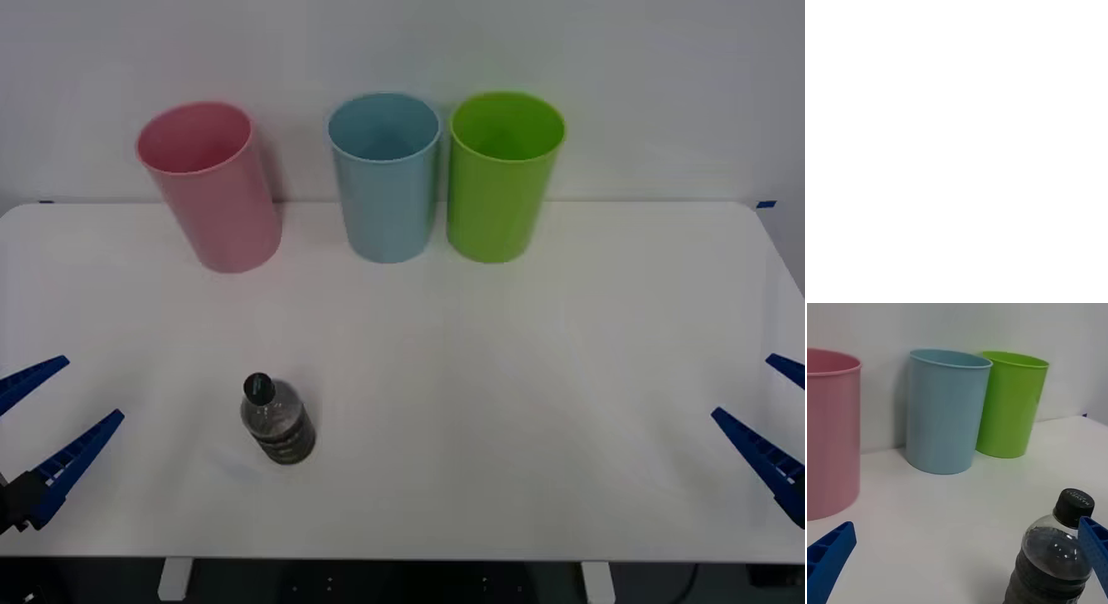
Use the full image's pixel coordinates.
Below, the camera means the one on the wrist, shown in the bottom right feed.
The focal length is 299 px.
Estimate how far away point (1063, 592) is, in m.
0.27
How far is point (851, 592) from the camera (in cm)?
34.7
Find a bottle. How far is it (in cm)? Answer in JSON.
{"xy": [1046, 579], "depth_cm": 26.3}
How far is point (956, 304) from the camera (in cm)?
61.3
